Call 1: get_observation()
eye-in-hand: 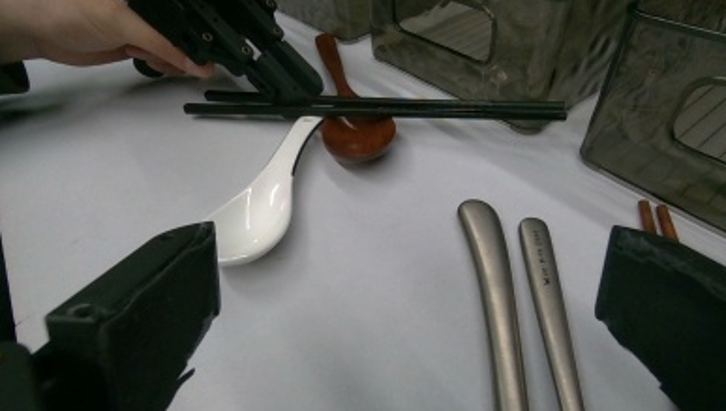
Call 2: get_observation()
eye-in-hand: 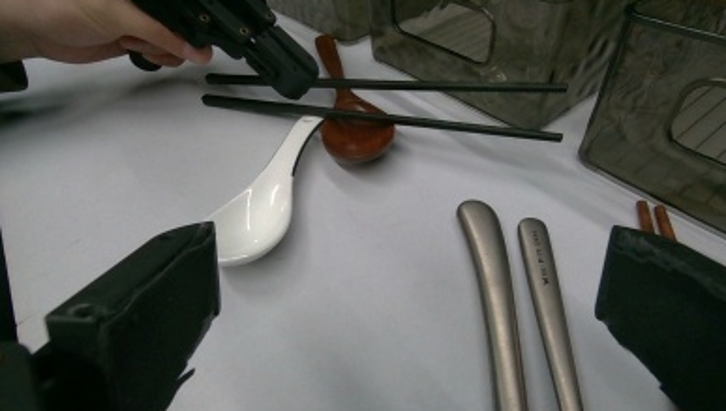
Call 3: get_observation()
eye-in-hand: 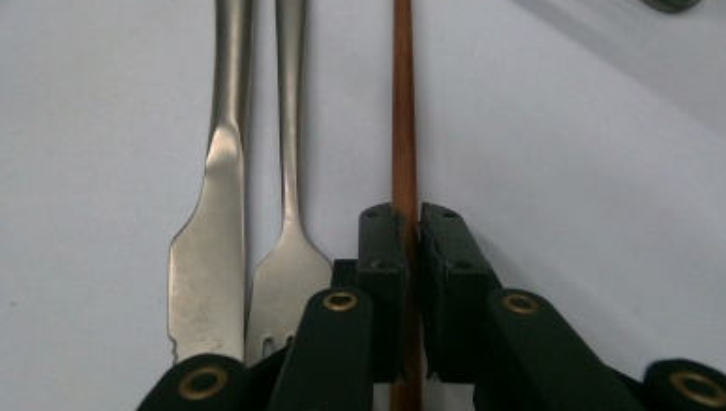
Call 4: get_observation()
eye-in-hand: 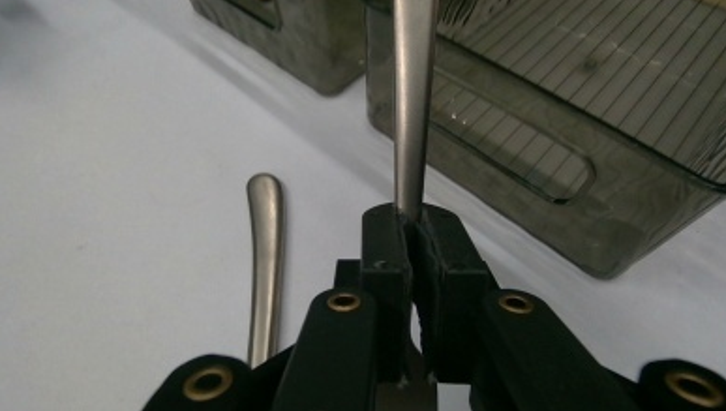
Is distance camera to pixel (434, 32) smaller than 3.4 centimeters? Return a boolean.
false
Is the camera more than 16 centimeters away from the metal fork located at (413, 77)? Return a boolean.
false
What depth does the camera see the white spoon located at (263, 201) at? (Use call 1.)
20.1 centimeters
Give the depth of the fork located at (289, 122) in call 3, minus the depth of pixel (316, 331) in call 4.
6.0 centimeters
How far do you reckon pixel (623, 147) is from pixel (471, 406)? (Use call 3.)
9.0 centimeters
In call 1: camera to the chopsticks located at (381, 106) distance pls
23.8 centimeters
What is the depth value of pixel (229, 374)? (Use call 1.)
15.4 centimeters
